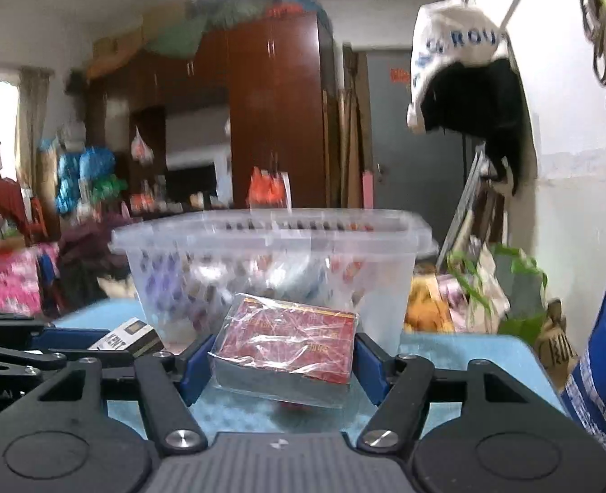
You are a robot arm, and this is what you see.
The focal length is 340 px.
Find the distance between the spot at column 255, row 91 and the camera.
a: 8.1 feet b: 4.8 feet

a

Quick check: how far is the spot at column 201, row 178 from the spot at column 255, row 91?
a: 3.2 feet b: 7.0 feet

a

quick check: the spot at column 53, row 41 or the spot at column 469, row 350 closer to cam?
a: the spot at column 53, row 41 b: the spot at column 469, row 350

b

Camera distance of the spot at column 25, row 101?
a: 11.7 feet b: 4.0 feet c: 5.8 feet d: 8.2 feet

d

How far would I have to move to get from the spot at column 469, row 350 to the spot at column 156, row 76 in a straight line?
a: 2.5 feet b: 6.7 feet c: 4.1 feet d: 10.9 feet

d

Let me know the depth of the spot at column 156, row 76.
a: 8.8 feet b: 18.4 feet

a

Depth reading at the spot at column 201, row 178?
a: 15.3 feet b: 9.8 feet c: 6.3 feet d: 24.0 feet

b

